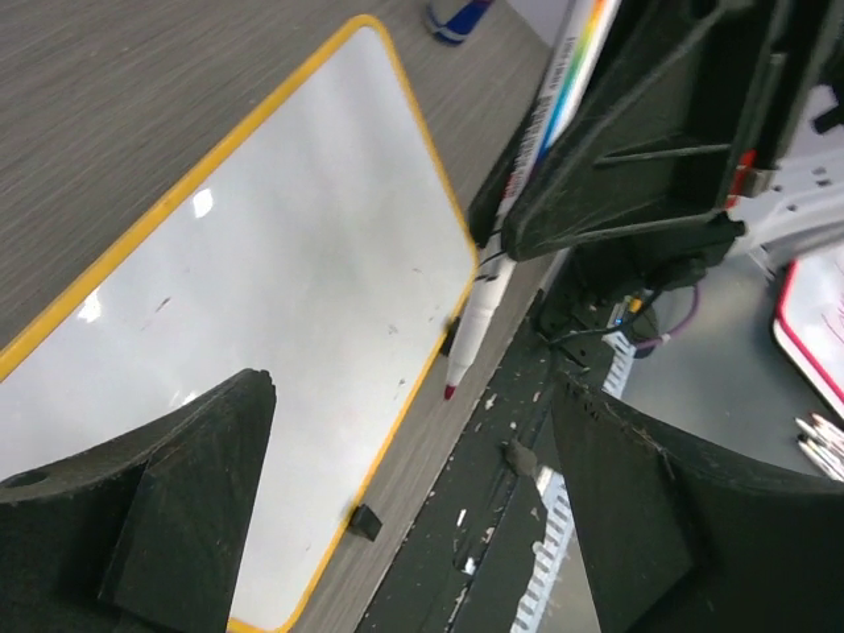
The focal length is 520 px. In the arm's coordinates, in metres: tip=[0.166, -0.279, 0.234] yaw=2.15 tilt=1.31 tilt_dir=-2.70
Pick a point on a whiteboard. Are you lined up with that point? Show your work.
Whiteboard: pixel (309, 257)
Where the gripper would land if lowered vertically: (284, 454)
Offset right in the image: about -0.006 m, ignoring height (the point only appears right of the landing spot because of the viewpoint)
Offset up in the image: about 0.095 m
Image right, in the arm's axes = (cos(yaw), sin(yaw)) = (cos(2.15), sin(2.15)) = (-0.547, 0.837)
Image up, in the arm's axes = (-sin(yaw), cos(yaw)) = (-0.837, -0.547)
Move = offset right * image right + offset up * image up = -0.006 * (-0.547, 0.837) + 0.095 * (-0.837, -0.547) = (-0.076, -0.057) m
Goal = tip + move = (0.166, -0.279) + (-0.076, -0.057) = (0.090, -0.336) m
Distance to move = sqrt((-0.076)^2 + (-0.057)^2) = 0.095 m
Lined up (within 0.02 m)? 0.095 >= 0.02, so no
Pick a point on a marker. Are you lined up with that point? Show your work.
Marker: pixel (587, 20)
Where the gripper would land if lowered vertically: (284, 454)
Offset right in the image: about 0.020 m
Offset up in the image: about 0.086 m
Image right, in the arm's axes = (cos(yaw), sin(yaw)) = (cos(2.15), sin(2.15)) = (-0.547, 0.837)
Image up, in the arm's axes = (-sin(yaw), cos(yaw)) = (-0.837, -0.547)
Move = offset right * image right + offset up * image up = 0.020 * (-0.547, 0.837) + 0.086 * (-0.837, -0.547) = (-0.083, -0.030) m
Goal = tip + move = (0.166, -0.279) + (-0.083, -0.030) = (0.083, -0.309) m
Distance to move = sqrt((-0.083)^2 + (-0.030)^2) = 0.088 m
Lined up (within 0.02 m)? 0.088 >= 0.02, so no
